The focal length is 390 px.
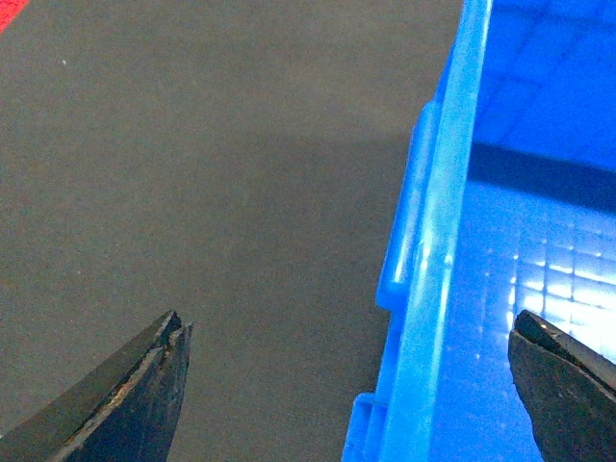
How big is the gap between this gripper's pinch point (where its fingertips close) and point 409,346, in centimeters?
3.9

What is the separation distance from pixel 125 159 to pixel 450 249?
1.126 feet

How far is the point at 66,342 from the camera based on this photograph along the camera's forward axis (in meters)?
0.302

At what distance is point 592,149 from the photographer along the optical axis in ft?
1.106

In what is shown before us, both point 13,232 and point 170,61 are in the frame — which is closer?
point 13,232

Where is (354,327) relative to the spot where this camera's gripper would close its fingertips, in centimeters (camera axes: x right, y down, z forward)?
(2.0, 4.7, 20.4)

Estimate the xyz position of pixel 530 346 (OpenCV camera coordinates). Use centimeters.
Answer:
(5.1, 2.6, 9.2)

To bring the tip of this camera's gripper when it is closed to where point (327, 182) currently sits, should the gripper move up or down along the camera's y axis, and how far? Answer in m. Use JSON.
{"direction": "up", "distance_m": 0.076}

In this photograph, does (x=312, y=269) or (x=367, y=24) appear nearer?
(x=312, y=269)

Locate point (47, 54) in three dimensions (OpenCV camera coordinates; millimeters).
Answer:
(-311, -213, 445)

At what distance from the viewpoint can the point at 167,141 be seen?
0.387 metres

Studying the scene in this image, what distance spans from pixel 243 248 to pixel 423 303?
0.224 m

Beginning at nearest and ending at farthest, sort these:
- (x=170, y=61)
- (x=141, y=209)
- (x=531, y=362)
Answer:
(x=531, y=362)
(x=141, y=209)
(x=170, y=61)

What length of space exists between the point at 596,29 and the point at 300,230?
0.816ft

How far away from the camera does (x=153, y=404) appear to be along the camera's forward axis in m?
0.081

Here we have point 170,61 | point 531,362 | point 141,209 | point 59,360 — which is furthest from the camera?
point 170,61

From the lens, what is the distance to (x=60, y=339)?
0.302 metres

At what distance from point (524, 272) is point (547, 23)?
180 millimetres

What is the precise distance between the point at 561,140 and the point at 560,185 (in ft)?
0.131

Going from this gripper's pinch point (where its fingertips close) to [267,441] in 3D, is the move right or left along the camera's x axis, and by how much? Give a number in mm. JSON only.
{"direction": "left", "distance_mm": 44}

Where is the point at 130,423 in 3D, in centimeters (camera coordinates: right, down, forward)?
(-3.6, 3.6, 7.4)

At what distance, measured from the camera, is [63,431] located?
0.197 ft

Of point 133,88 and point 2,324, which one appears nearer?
point 2,324

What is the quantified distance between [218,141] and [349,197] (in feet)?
0.471

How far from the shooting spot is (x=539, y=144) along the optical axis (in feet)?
1.138

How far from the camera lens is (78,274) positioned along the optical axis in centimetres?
32.6

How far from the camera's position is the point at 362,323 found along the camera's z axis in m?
0.306
